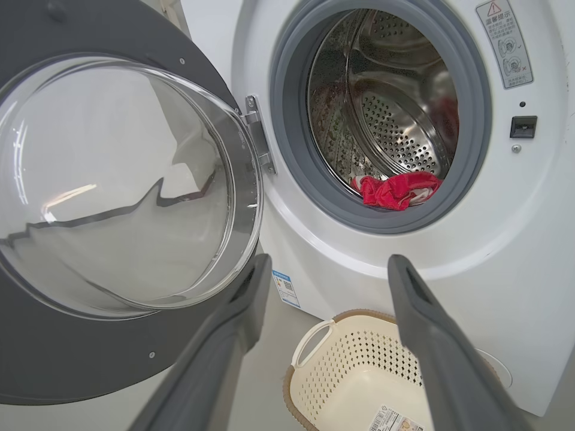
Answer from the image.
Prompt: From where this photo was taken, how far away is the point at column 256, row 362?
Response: 662mm

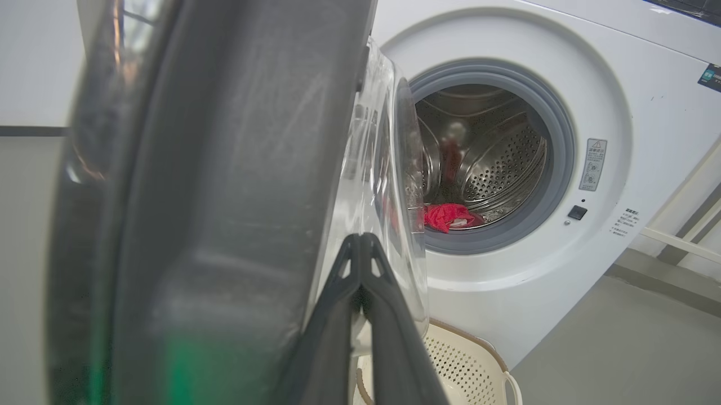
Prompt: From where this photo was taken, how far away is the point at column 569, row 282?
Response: 487mm

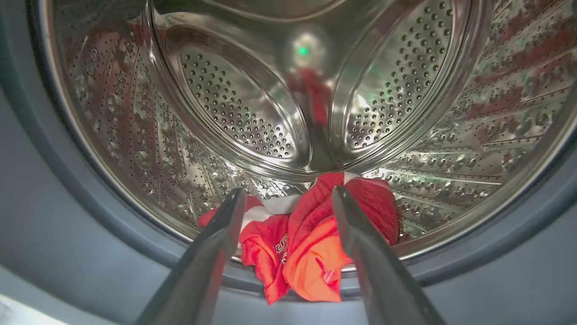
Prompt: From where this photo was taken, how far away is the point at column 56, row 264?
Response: 119mm

